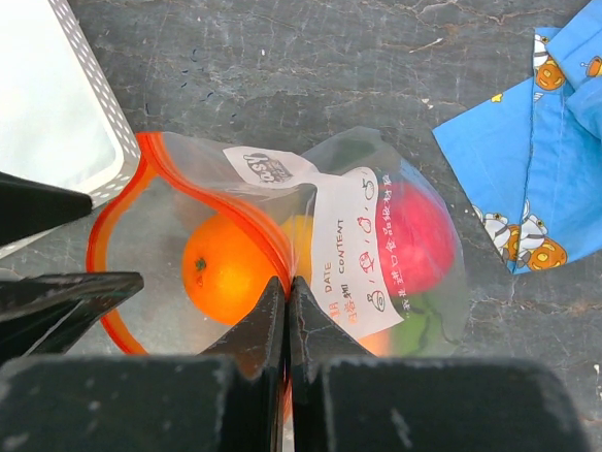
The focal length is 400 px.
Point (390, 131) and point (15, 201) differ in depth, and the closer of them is point (15, 201).
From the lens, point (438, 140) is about 15.0 inches away.
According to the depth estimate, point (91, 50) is 15.6 inches from the camera.
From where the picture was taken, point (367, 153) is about 14.9 inches away.
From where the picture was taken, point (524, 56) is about 15.1 inches away.
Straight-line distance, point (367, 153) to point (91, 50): 11.5 inches.
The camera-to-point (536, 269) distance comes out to 14.7 inches.
